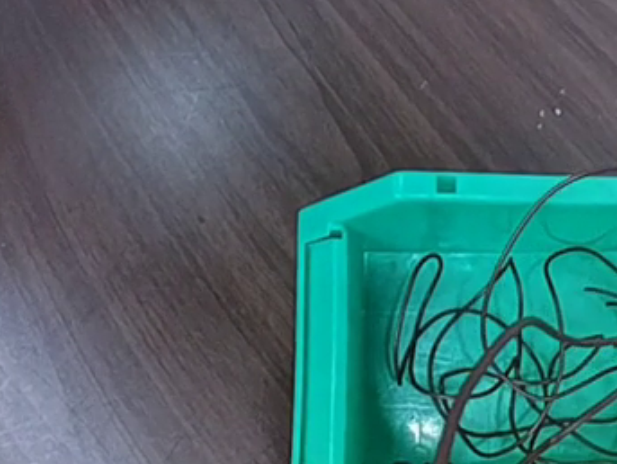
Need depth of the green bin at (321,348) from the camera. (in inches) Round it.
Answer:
9 inches
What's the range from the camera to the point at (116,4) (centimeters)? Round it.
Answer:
32 centimeters
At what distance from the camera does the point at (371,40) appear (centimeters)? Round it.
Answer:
30 centimeters
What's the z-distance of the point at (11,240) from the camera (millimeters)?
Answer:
298 millimeters
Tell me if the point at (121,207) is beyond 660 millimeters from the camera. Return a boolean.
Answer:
false
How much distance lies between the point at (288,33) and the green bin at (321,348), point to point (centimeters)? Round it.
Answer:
17 centimeters
